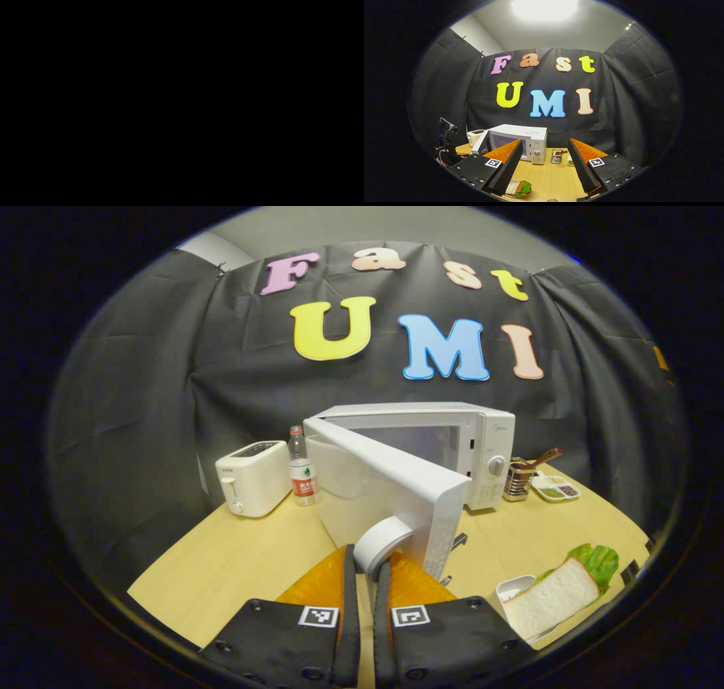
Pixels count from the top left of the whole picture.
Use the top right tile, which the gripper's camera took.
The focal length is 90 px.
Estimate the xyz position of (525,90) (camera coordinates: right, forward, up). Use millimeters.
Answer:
(-200, 908, 144)

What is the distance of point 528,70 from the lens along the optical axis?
94.2 cm

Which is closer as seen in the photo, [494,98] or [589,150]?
[589,150]

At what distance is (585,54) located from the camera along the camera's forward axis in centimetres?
94.6

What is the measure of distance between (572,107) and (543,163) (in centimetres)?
62.7

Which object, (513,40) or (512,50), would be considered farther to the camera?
(513,40)

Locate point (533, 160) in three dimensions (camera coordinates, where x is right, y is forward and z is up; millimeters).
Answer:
(-74, 467, -420)

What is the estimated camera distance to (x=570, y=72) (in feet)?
3.009

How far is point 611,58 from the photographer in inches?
28.84

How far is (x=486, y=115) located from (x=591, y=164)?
1.115m

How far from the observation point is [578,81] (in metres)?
0.893

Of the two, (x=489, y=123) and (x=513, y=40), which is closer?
(x=489, y=123)

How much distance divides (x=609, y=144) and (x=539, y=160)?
0.774 meters

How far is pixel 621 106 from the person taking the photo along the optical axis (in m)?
0.668

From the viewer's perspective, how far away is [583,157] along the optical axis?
85 mm

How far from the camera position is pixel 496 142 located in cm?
56.5

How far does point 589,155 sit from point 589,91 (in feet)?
2.974
